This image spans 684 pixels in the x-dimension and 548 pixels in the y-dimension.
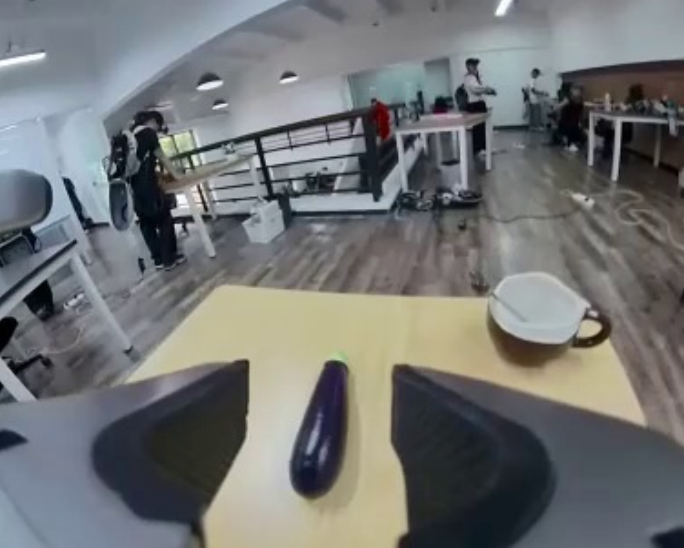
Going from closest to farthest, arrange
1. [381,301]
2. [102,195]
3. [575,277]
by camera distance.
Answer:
[381,301]
[575,277]
[102,195]

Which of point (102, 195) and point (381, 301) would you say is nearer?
point (381, 301)

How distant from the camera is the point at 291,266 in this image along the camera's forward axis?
84.27 inches

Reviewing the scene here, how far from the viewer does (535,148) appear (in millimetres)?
4114

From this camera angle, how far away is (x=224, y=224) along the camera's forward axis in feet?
11.01

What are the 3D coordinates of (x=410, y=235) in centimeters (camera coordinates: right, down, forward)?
(55.8, -30.2, 219.3)

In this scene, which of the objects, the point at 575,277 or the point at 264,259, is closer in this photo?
the point at 575,277

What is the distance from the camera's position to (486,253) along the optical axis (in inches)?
70.28

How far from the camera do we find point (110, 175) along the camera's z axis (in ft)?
6.11

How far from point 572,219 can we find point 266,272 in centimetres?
259.0

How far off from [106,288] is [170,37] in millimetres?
3158

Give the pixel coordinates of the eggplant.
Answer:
(319, 425)

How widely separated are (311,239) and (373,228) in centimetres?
57.3

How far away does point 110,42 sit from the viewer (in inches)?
98.80

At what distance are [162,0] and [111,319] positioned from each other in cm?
381.6

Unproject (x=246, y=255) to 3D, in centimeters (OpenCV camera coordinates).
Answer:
(-88.9, -15.6, 246.2)

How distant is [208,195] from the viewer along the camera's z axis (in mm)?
3502

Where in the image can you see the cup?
(541, 312)

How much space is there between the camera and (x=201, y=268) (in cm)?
240.9
